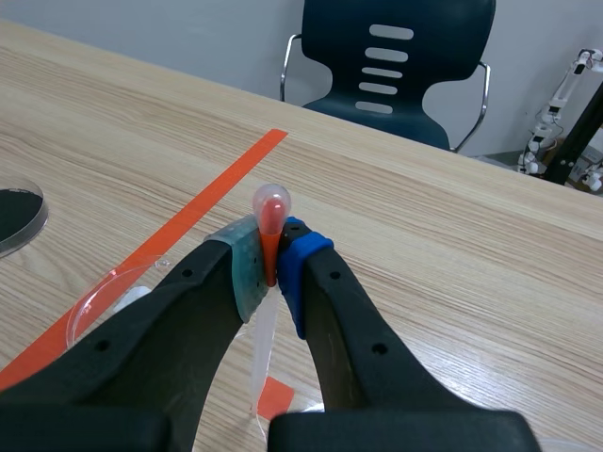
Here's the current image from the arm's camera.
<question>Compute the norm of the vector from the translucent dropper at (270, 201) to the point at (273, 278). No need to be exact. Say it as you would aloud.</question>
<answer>three centimetres</answer>
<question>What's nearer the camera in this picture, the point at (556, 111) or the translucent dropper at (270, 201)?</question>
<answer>the translucent dropper at (270, 201)</answer>
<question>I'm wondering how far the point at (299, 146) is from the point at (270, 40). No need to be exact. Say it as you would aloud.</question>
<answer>seventy-six centimetres</answer>
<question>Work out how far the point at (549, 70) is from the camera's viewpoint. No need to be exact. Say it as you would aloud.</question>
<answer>one hundred thirty centimetres</answer>
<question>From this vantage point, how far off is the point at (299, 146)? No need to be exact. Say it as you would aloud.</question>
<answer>thirty-nine centimetres</answer>
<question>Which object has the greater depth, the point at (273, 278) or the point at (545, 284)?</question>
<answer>the point at (545, 284)</answer>
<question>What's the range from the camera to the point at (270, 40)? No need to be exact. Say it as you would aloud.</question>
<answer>one hundred one centimetres</answer>
